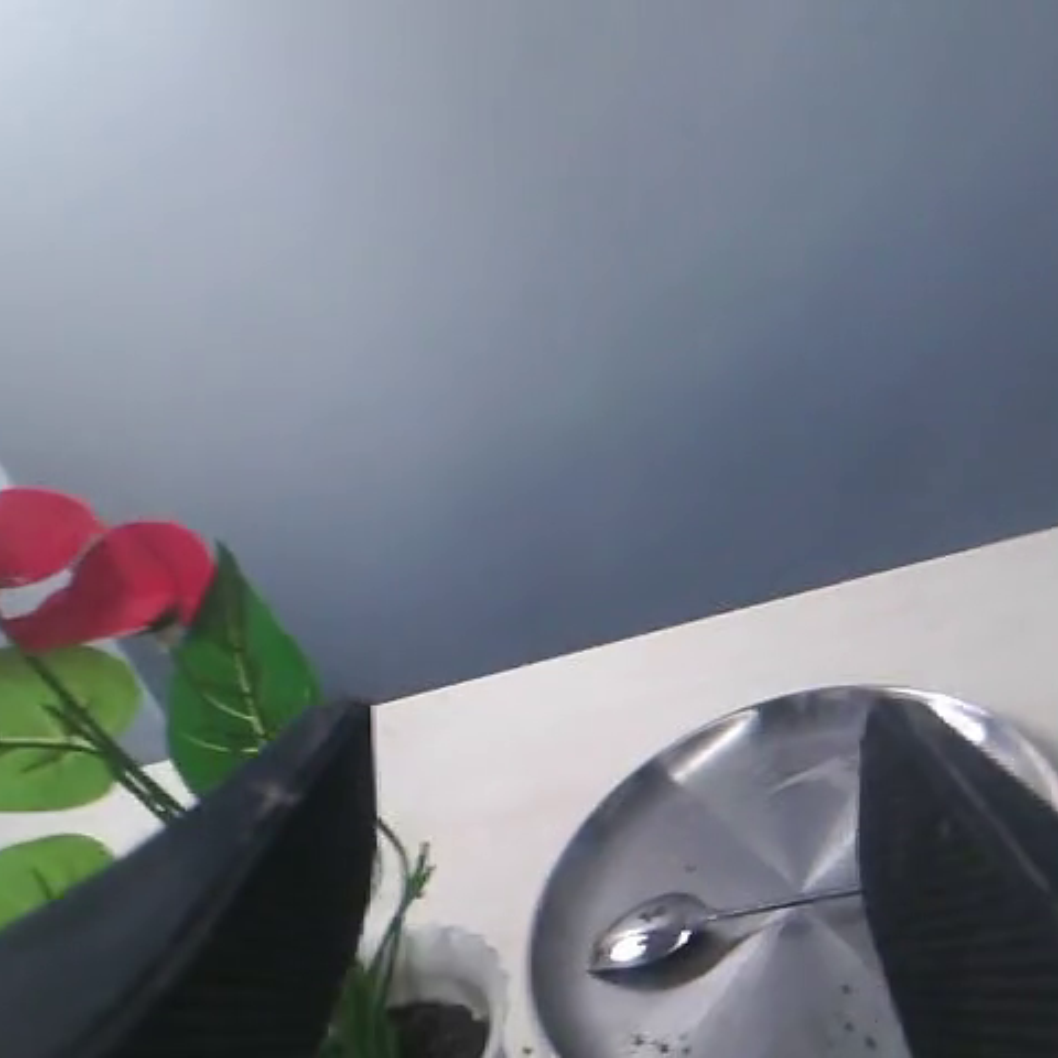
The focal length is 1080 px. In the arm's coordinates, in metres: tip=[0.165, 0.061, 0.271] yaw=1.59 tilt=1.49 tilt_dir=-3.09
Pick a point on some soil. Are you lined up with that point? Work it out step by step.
Soil: pixel (415, 1023)
Spot straight below the gripper: below the image
Offset right in the image ≈ -0.189 m
Offset up in the image ≈ 0.204 m
Image right, in the arm's axes = (cos(yaw), sin(yaw)) = (cos(1.59), sin(1.59)) = (-0.019, 1.000)
Image up, in the arm's axes = (-sin(yaw), cos(yaw)) = (-1.000, -0.019)
Move = offset right * image right + offset up * image up = -0.189 * (-0.019, 1.000) + 0.204 * (-1.000, -0.019) = (-0.200, -0.193) m
New position = tip + move = (0.165, 0.061) + (-0.200, -0.193) = (-0.035, -0.132) m
Length of the move = sqrt((-0.200)^2 + (-0.193)^2) = 0.278 m
Lined up (within 0.02 m)? 0.278 >= 0.02, so no
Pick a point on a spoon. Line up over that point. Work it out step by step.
Spoon: pixel (660, 926)
Spot straight below the gripper: below the image
Offset right in the image ≈ -0.111 m
Offset up in the image ≈ 0.277 m
Image right, in the arm's axes = (cos(yaw), sin(yaw)) = (cos(1.59), sin(1.59)) = (-0.019, 1.000)
Image up, in the arm's axes = (-sin(yaw), cos(yaw)) = (-1.000, -0.019)
Move = offset right * image right + offset up * image up = -0.111 * (-0.019, 1.000) + 0.277 * (-1.000, -0.019) = (-0.275, -0.116) m
New position = tip + move = (0.165, 0.061) + (-0.275, -0.116) = (-0.110, -0.055) m
Length of the move = sqrt((-0.275)^2 + (-0.116)^2) = 0.298 m
Lined up already (within 0.02 m)? 0.298 >= 0.02, so no
